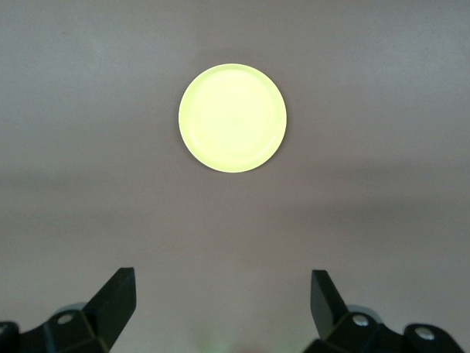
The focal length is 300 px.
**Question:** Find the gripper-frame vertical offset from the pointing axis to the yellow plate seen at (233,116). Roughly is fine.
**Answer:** Looks like 11 cm up.

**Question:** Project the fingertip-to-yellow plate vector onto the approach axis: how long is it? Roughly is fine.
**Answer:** 38 cm ahead.

